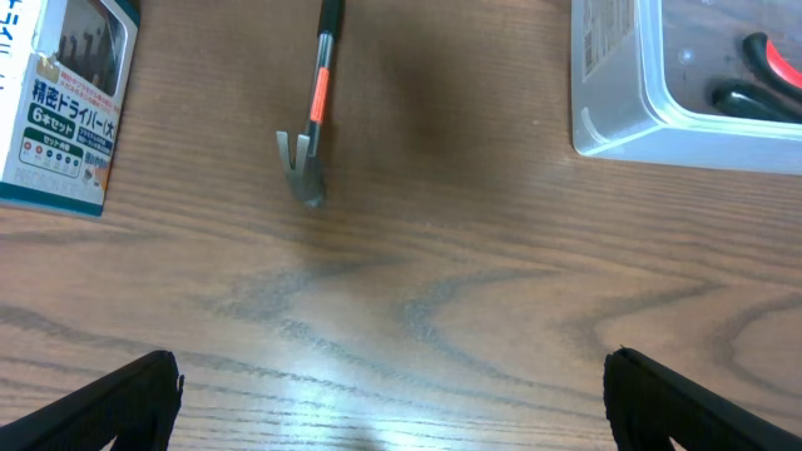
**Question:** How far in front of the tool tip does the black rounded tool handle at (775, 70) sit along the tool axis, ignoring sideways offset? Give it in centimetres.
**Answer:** 23.3

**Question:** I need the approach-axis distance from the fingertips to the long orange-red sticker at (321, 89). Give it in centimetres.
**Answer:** 17.8

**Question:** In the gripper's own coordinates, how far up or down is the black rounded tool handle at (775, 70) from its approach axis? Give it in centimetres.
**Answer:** up 4.6

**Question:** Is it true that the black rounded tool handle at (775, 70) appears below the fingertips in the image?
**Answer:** no

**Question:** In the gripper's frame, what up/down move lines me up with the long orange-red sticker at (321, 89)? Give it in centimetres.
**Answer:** up 3.9

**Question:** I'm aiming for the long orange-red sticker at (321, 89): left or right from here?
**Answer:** left

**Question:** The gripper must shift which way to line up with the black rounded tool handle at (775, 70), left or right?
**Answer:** right

